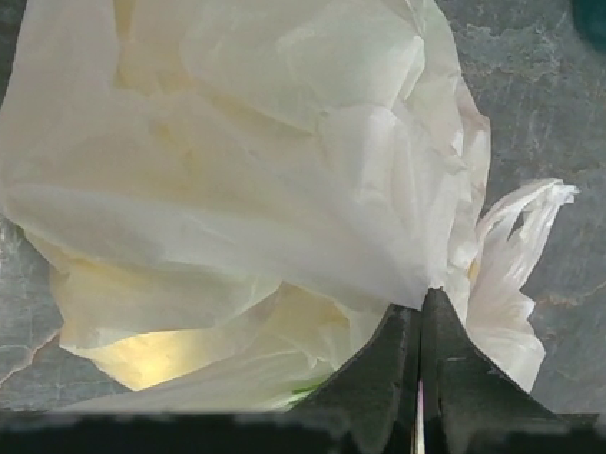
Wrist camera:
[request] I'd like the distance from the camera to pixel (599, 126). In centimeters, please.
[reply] 44.1
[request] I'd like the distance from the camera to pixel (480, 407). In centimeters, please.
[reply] 7.8
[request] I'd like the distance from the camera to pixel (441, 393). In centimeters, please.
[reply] 8.4
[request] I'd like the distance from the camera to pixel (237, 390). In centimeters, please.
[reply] 16.8
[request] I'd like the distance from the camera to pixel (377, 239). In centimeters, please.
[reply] 14.5
